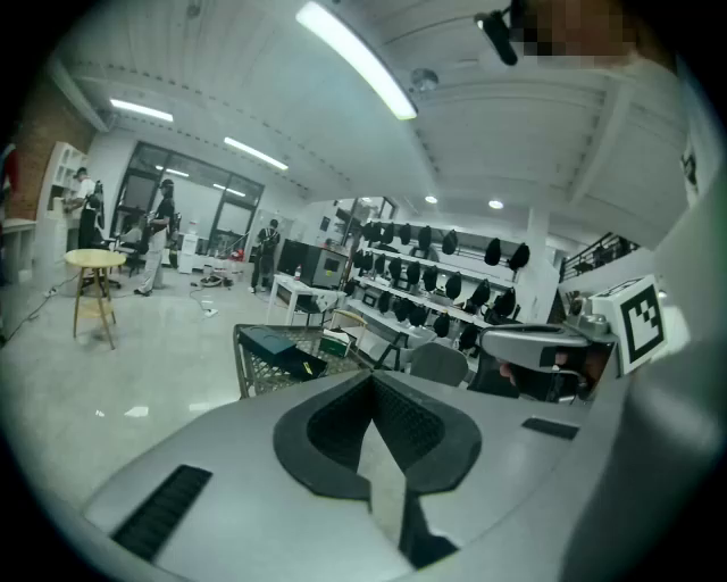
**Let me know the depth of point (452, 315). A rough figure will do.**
1.5 metres

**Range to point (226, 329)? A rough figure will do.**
1.7 metres

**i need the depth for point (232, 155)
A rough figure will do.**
2.7 metres

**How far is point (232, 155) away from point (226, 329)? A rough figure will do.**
3.9 metres

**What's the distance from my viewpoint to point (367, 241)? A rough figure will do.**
2.3 metres

